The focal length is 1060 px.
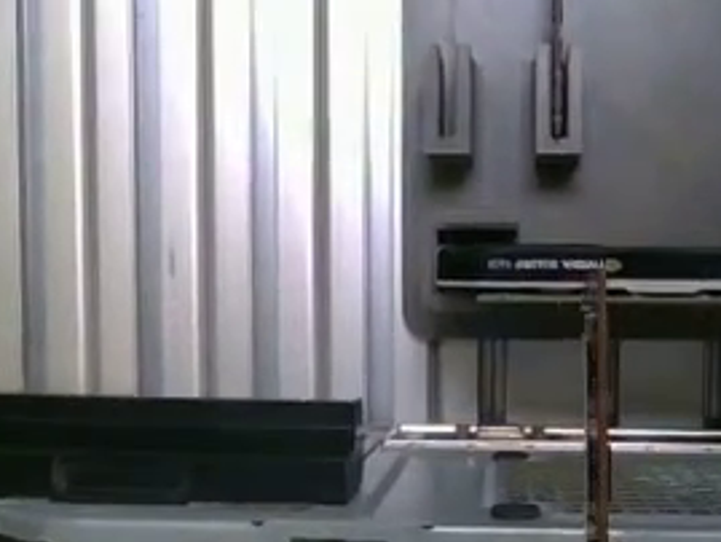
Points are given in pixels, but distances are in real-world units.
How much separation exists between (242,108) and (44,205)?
7.5 centimetres

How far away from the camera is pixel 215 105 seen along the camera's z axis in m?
0.380

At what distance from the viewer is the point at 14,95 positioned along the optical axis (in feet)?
1.273

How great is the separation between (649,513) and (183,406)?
10.4cm

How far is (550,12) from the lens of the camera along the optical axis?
36.0 centimetres

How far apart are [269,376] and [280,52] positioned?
111 mm

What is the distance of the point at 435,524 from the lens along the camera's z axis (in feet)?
0.651

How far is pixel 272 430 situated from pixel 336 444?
14 millimetres

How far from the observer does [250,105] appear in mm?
379

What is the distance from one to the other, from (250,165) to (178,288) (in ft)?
0.161

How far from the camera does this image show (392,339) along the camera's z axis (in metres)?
0.368

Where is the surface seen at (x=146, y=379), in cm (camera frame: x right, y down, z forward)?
(-7.3, 3.8, 37.7)

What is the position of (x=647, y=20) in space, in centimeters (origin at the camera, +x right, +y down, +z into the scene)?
(9.7, -8.4, 35.6)

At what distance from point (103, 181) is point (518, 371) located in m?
0.156

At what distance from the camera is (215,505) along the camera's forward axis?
21.6 centimetres

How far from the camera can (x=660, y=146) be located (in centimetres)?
35.3

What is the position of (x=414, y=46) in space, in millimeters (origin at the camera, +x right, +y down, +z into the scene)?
(19, -75, 367)

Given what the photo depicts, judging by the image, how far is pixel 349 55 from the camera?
37.5cm
